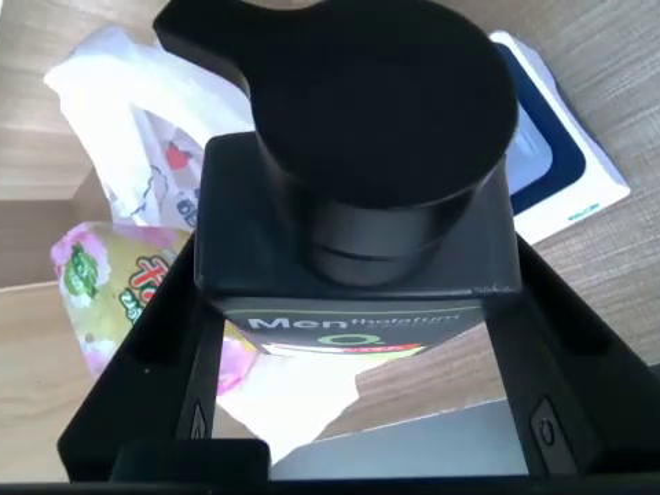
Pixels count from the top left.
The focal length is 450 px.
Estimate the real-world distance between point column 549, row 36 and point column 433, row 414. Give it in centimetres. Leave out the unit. 29.4
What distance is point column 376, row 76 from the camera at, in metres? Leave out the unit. 0.063
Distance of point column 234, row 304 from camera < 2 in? Nope.
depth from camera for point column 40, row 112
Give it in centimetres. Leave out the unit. 47.9
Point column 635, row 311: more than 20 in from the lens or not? Nope.
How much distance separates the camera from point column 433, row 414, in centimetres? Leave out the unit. 37.9
